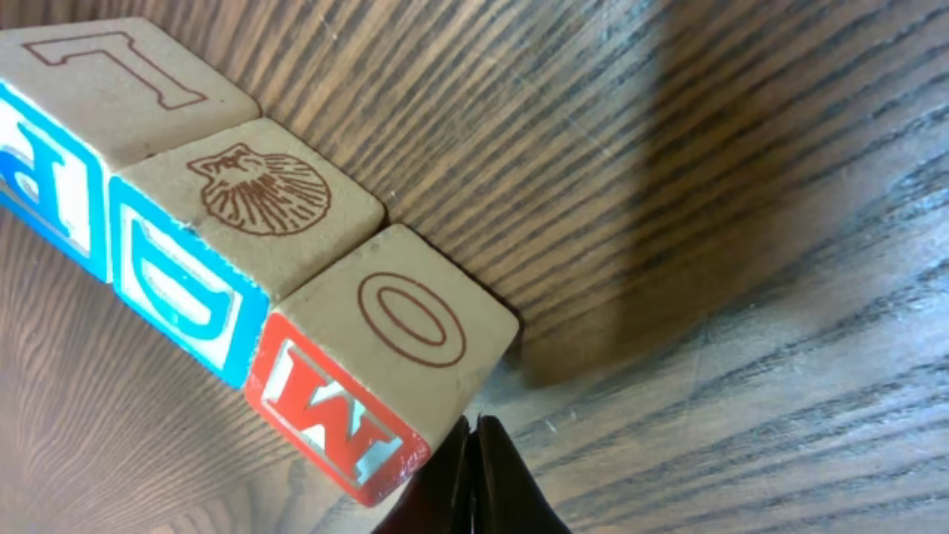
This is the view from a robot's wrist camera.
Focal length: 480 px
Q: Suppose a fan blew on the red-lettered block at x=307, y=398 from the side that faces the centre of the picture. Which way would it get pushed, left or right?
A: Left
Q: Would the horizontal pixel coordinate of the centre be larger than that of the blue-sided lion block at x=239, y=214?
A: Yes
